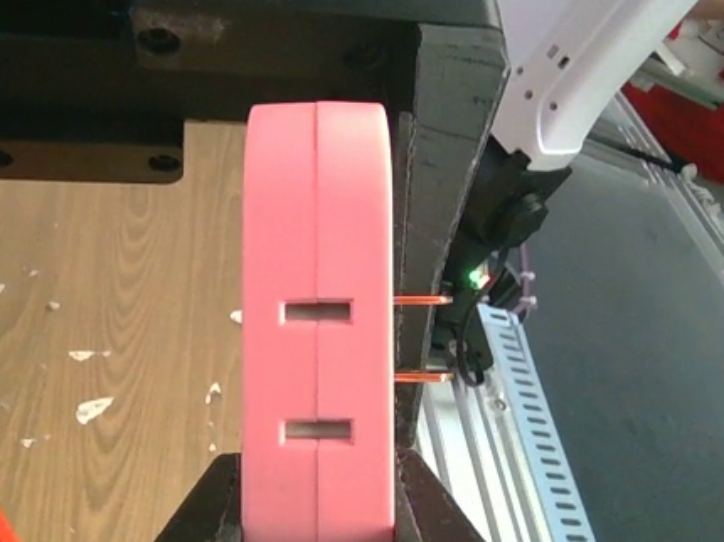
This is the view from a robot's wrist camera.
How far back from the lens is the spot at pixel (x=593, y=389)?
=> about 22.5 inches
What's the distance between the spot at pixel (x=638, y=350) and the spot at pixel (x=383, y=495)?
=> about 25.0 inches
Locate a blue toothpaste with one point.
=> I can't tell, because I don't see any blue toothpaste.
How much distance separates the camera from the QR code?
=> I don't see any QR code in this image.
Where in the image can you see a pink plug?
=> (x=319, y=350)
